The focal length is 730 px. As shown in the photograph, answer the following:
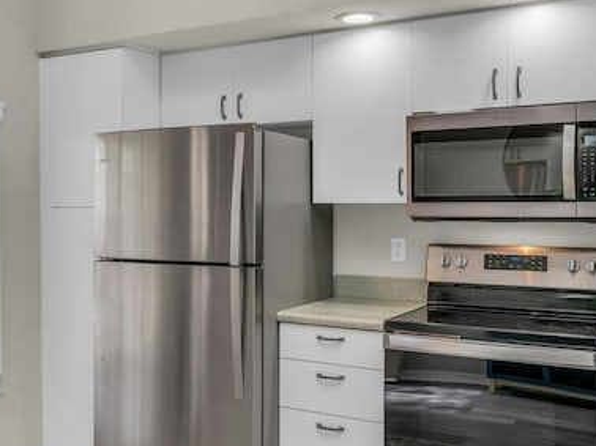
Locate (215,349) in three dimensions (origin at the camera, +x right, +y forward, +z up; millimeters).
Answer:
(-332, 2916, -503)

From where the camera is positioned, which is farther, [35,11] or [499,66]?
[35,11]

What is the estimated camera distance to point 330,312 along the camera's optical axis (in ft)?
9.86

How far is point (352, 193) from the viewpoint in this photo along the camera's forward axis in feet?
10.2

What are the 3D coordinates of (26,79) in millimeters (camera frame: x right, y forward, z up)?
(-1304, 3414, 688)

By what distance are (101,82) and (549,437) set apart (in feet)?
7.76

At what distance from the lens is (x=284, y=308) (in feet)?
10.0

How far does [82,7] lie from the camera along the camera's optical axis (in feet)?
10.9

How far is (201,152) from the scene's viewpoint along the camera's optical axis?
292 centimetres

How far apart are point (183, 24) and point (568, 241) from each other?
5.96ft

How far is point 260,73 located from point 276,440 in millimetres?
1585

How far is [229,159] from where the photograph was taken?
2.87 meters

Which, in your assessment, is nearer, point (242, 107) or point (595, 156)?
point (595, 156)

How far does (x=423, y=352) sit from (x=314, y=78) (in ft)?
4.08

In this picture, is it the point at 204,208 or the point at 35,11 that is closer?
the point at 204,208

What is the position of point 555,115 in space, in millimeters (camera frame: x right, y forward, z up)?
(918, 2699, 385)

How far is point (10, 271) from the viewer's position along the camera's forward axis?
11.0ft

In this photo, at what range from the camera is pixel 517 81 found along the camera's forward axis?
278 centimetres

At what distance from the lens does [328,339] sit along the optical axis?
2903 mm

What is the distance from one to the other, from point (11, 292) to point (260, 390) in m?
1.32

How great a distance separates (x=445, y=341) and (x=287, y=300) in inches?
27.9
